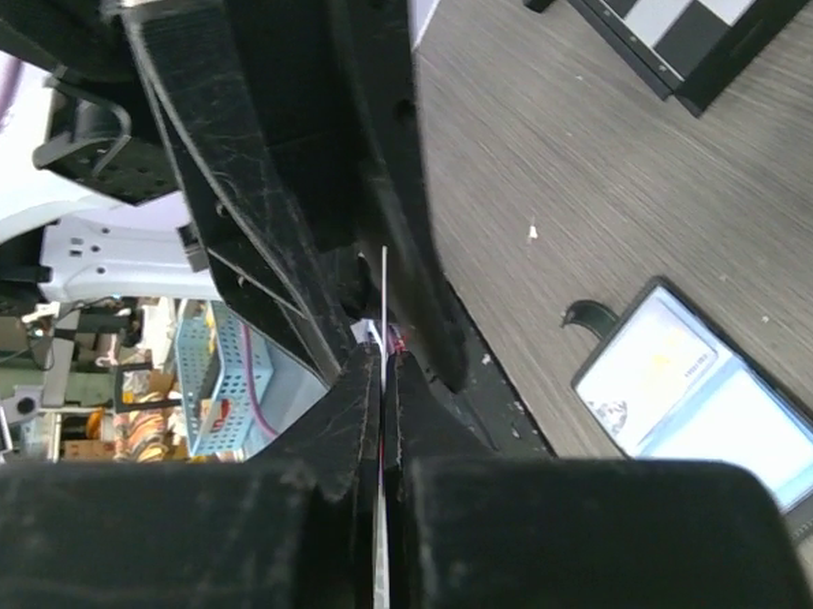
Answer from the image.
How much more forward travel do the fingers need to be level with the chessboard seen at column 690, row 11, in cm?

26.6

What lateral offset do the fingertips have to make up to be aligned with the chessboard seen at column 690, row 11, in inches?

right by 6.9

